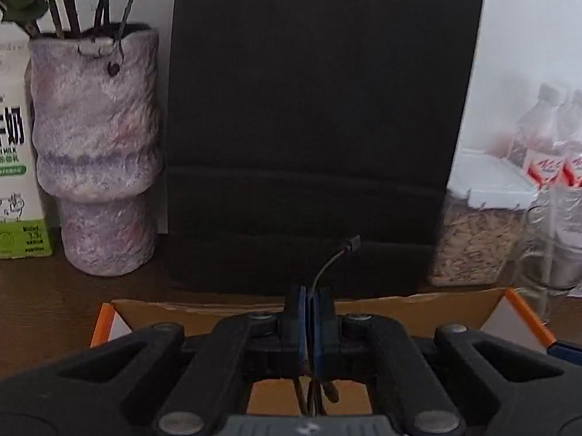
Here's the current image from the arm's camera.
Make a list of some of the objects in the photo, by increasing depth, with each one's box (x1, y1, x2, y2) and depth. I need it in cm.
- purple stone vase: [30, 29, 160, 277]; 33.1 cm
- orange cardboard box: [91, 288, 555, 416]; 35.0 cm
- clear plastic food container: [429, 151, 538, 286]; 40.1 cm
- clear plastic water bottle: [508, 83, 563, 192]; 45.6 cm

